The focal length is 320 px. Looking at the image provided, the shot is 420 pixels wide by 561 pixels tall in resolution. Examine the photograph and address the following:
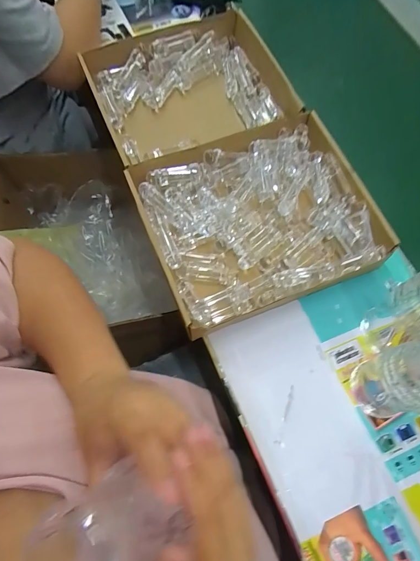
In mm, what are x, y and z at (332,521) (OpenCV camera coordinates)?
(150, 295, 332)

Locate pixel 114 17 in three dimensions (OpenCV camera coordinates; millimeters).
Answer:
(-185, -496, 791)

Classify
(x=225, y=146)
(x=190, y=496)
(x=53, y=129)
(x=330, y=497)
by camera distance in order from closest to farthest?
1. (x=190, y=496)
2. (x=330, y=497)
3. (x=225, y=146)
4. (x=53, y=129)

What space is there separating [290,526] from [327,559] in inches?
2.10

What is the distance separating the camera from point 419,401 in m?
0.31

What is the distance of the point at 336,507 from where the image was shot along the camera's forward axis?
34.1 centimetres

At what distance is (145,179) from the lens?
1.789ft

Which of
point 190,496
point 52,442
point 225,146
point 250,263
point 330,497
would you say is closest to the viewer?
point 190,496

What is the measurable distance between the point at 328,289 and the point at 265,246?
4.53 inches

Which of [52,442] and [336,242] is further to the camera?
[336,242]

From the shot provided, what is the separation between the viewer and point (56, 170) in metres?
0.80

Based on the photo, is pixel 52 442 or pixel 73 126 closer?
pixel 52 442

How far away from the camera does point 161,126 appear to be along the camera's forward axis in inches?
26.31

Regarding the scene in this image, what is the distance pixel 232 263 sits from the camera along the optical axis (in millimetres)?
504

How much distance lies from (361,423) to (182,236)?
36.7 cm

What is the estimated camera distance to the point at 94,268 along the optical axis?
755 millimetres

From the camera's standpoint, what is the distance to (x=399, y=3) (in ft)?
2.73

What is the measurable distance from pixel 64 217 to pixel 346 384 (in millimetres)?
761

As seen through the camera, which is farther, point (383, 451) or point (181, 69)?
point (181, 69)

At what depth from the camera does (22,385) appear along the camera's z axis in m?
0.27

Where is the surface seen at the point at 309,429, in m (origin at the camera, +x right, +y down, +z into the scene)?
(0.133, 0.201, 0.388)

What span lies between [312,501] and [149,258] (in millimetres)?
592

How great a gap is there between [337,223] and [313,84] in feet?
1.92
